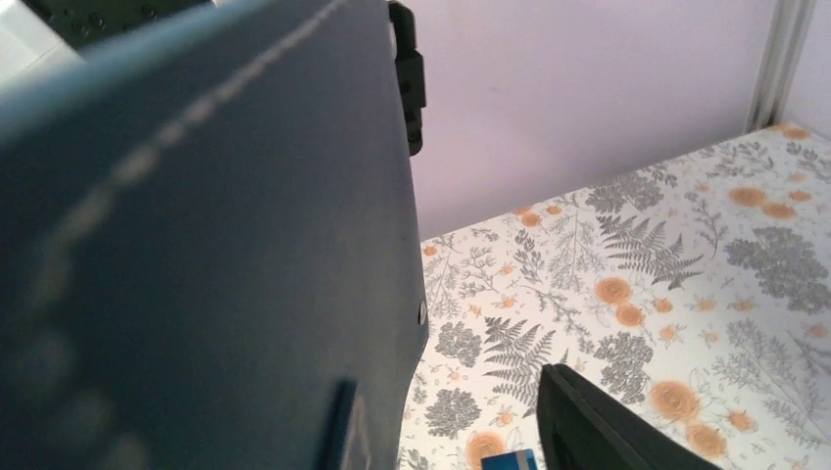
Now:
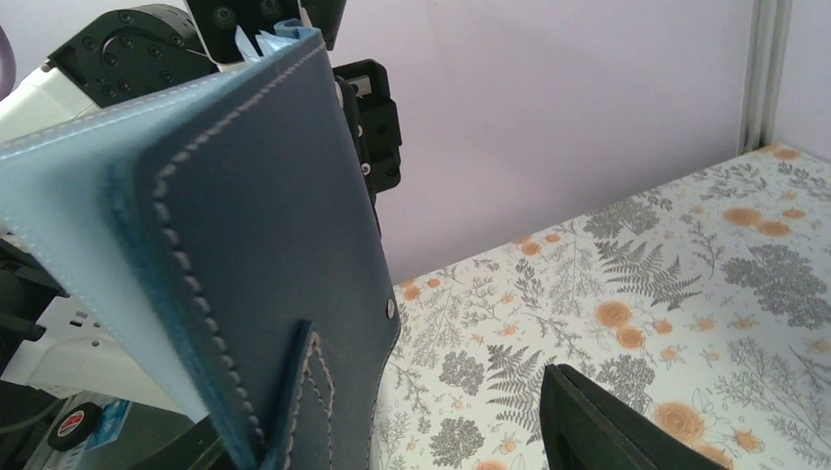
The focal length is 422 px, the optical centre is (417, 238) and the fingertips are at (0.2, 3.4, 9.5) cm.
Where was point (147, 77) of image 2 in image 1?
[126, 12]
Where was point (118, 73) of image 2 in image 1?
[91, 5]
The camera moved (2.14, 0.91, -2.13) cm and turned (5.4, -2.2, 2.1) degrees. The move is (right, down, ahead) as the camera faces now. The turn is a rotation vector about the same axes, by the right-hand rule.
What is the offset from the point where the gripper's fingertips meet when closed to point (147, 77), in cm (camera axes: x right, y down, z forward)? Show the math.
Match in image 1: (126, 12)
Lens distortion: small
Corrected for the turn = (126, 12) rotated by (-5.4, 2.2, -2.1) degrees = (154, 75)
Disparity in x = 154 - 147 = 7 px, too small to triangulate
Depth ≈ 23.7 cm
Right of the camera ≈ -15.4 cm
Down from the camera ≈ -9.2 cm
From the fingertips = (right, down, depth) - fingertips = (-15.4, -9.2, 23.7) - (0.2, 3.4, 9.5) = (-15.6, -12.6, 14.2) cm
Would the fingertips close on that exact spot? no
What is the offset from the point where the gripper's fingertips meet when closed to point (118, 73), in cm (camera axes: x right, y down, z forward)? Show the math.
Match in image 1: (91, 5)
Lens distortion: small
Corrected for the turn = (91, 5) rotated by (-5.4, 2.2, -2.1) degrees = (122, 71)
Disparity in x = 122 - 118 = 4 px, too small to triangulate
Depth ≈ 23.5 cm
Right of the camera ≈ -16.9 cm
Down from the camera ≈ -9.3 cm
From the fingertips = (right, down, depth) - fingertips = (-16.9, -9.3, 23.5) - (0.2, 3.4, 9.5) = (-17.1, -12.7, 14.0) cm
Would the fingertips close on that exact spot? no
